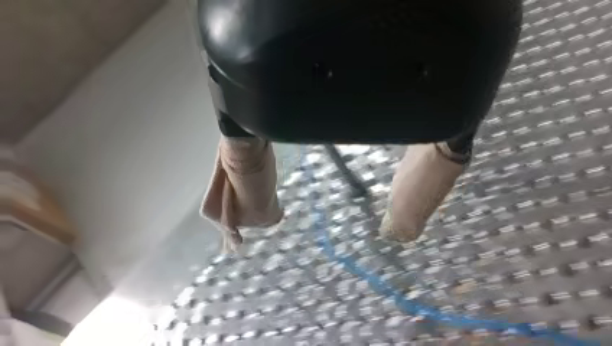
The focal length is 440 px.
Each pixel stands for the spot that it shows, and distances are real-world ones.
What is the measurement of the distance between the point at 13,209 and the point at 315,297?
4.435ft

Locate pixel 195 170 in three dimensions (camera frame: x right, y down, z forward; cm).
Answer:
(-39.3, -5.4, 149.2)

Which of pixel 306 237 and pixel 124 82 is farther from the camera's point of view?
pixel 124 82

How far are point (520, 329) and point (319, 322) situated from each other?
11.1 cm

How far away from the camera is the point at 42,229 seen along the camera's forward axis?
53.96 inches

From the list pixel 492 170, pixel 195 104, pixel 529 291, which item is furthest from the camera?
pixel 195 104

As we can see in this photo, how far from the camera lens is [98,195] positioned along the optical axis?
161.6 cm

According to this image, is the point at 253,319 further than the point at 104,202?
No

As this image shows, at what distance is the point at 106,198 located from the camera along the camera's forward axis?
159.0 centimetres

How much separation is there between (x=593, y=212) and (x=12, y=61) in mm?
2353

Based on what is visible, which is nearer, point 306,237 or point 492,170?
point 492,170

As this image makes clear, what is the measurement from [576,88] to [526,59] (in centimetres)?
4.5

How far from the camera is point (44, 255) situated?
140.2cm

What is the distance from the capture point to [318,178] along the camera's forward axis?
0.333 metres

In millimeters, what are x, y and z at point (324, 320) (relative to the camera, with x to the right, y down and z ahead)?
(8, 82, 267)

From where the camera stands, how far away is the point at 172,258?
34.6cm

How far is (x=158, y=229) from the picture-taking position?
140.2 centimetres

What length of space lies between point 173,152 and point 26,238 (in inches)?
20.86

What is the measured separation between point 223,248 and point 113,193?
1.414m

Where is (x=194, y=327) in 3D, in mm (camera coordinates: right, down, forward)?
(-80, 97, 302)

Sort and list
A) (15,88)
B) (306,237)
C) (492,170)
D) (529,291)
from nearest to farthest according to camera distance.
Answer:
(529,291), (492,170), (306,237), (15,88)

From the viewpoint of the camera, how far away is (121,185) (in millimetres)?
1601

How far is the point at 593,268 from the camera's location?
22.4cm
